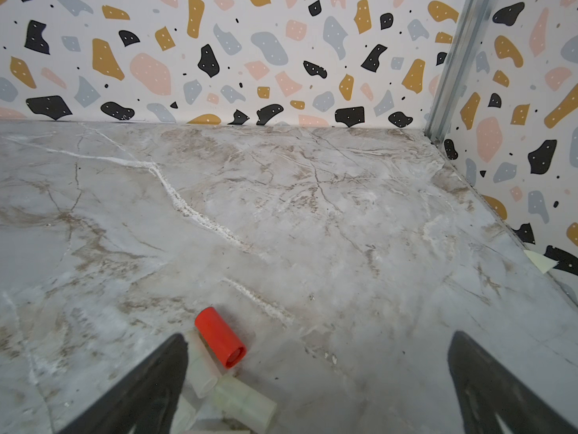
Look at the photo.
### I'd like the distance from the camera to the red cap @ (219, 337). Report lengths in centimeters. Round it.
17cm

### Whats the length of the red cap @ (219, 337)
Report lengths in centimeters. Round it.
4cm

